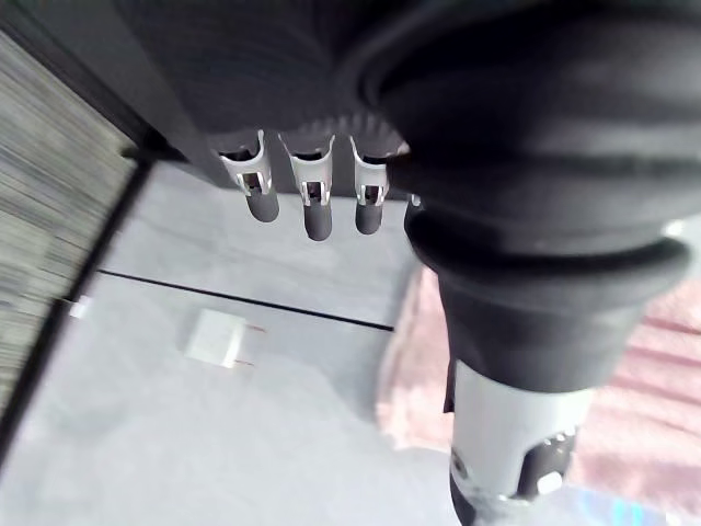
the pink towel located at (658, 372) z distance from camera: 32.4cm
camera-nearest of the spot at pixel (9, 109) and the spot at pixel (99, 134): The spot at pixel (9, 109)
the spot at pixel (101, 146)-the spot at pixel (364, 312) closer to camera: The spot at pixel (364, 312)
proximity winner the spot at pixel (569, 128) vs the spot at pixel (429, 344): The spot at pixel (569, 128)
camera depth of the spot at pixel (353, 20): 4.3cm
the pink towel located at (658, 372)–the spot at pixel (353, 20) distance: 42.8cm
